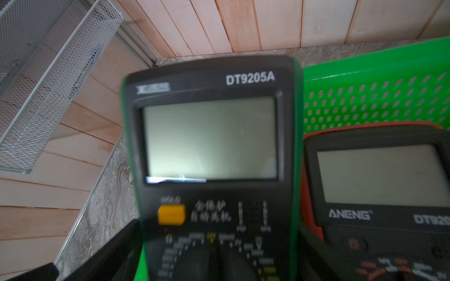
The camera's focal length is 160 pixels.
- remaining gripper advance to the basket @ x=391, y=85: 77 mm
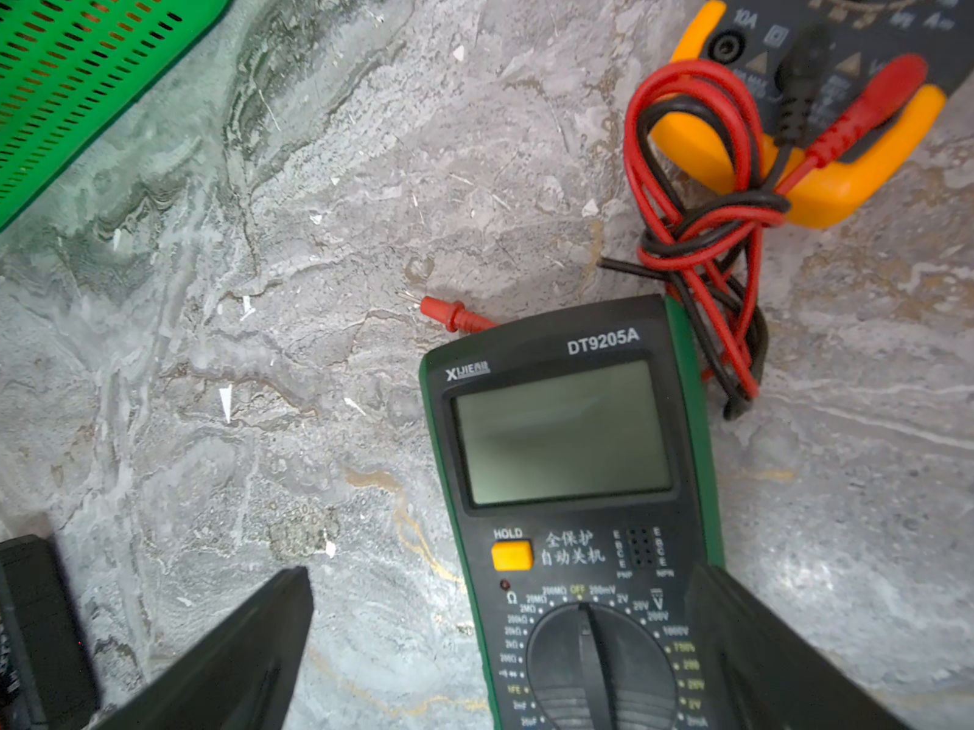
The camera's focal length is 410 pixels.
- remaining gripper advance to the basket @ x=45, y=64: 188 mm
